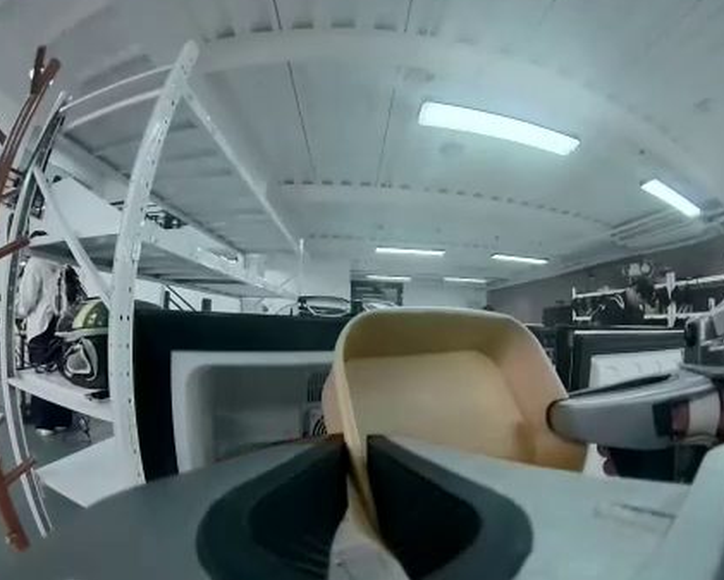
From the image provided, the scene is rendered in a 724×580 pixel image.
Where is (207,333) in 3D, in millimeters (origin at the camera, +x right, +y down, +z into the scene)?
(-84, 23, 126)

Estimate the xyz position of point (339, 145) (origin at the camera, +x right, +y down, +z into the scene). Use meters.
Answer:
(-0.203, -1.382, 2.307)

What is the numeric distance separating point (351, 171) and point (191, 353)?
2938 millimetres

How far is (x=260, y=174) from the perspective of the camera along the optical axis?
239.3cm

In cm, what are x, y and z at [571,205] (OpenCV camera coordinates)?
(279.7, -115.7, 289.0)

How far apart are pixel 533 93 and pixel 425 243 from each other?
2787mm

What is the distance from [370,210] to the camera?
3.46 meters

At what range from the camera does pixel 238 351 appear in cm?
13.4

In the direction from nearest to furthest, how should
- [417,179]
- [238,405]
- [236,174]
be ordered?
[238,405] < [236,174] < [417,179]

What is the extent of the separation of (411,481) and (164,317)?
0.453 feet

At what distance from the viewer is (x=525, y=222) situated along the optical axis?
3399 mm

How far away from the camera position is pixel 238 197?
3.875ft

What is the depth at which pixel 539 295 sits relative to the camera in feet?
14.23

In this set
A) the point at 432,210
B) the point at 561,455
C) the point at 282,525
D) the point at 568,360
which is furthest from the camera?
the point at 432,210

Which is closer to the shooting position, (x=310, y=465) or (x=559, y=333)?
(x=310, y=465)

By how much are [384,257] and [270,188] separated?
2180 millimetres

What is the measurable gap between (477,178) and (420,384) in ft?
10.21

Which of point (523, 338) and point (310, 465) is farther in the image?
point (523, 338)

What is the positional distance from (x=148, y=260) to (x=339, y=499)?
0.94m

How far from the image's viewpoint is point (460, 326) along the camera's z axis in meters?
0.17

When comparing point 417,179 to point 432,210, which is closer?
point 417,179

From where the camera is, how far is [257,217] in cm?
144.6

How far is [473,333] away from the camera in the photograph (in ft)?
0.58
